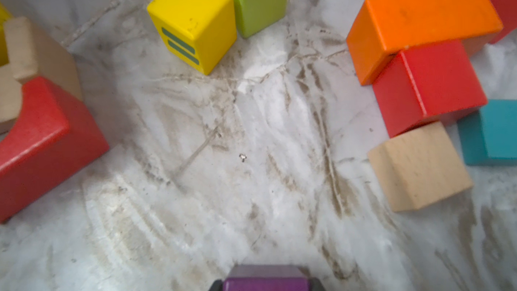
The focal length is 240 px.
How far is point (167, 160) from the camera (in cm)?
12.1
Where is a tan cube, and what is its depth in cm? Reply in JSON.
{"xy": [418, 166], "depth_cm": 10.4}
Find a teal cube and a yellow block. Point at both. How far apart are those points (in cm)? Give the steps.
Teal cube: at (501, 133), depth ≈ 11.5 cm
Yellow block: at (190, 10), depth ≈ 10.9 cm
Difference in the image plane ≈ 15.3 cm
Depth difference = 11.5 − 10.9 = 0.6 cm
Distance = √(difference in the image plane² + depth difference²) = √(15.3² + 0.6²) = 15.3 cm
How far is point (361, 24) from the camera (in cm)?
12.1
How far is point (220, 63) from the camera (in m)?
0.14
